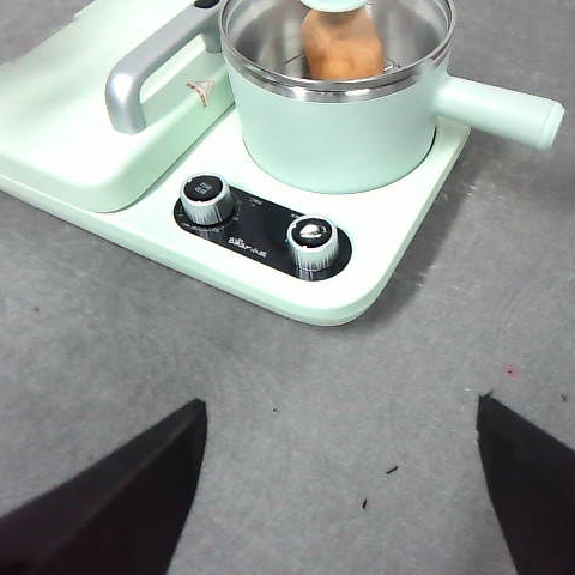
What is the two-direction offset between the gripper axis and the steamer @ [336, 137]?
It's 0.002m to the left and 0.035m up in the gripper's frame.
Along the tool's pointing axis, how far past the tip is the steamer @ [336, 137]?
Close to 0.258m.
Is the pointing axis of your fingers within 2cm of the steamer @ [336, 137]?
no
